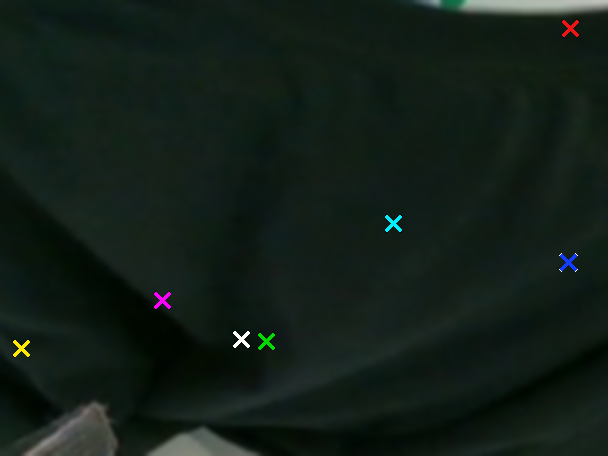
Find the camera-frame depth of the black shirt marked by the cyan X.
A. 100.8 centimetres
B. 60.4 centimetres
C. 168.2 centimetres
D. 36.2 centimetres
D
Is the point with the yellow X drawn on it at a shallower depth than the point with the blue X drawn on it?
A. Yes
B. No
B
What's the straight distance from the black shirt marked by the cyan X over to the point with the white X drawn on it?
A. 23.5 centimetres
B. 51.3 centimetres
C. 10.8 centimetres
C
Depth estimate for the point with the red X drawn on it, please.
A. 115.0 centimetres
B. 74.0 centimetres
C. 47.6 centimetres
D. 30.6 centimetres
D
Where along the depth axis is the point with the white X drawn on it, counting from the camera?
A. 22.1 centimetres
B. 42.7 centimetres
B
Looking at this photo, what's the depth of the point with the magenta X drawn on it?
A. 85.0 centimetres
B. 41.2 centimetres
B
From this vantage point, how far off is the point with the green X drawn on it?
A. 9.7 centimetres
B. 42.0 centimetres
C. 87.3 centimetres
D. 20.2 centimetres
B
